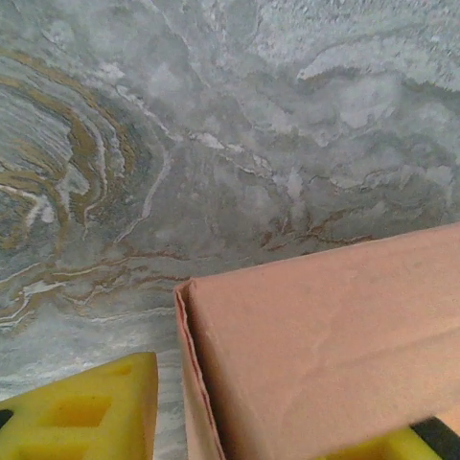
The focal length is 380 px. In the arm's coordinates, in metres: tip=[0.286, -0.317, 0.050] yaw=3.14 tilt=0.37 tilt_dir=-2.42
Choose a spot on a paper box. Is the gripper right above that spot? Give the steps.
Paper box: at (316, 354)
Spot straight below the gripper: (173, 318)
Gap right in the picture: about 0.014 m
Gap up in the picture: about 0.018 m (measured parallel to the ground, though from here the point appears below the landing spot)
Picture right, in the arm's axes = (cos(yaw), sin(yaw)) = (cos(3.14), sin(3.14)) = (-1.000, 0.002)
Picture up, in the arm's axes = (-sin(yaw), cos(yaw)) = (-0.002, -1.000)
Move = gap right * picture right + gap up * picture up = 0.014 * (-1.000, 0.002) + 0.018 * (-0.002, -1.000) = (-0.014, -0.018) m
New position = tip + move = (0.286, -0.317) + (-0.014, -0.018) = (0.272, -0.335) m
Length of the move = sqrt((-0.014)^2 + (-0.018)^2) = 0.023 m
Lined up (within 0.02 m)? 0.023 >= 0.02, so no
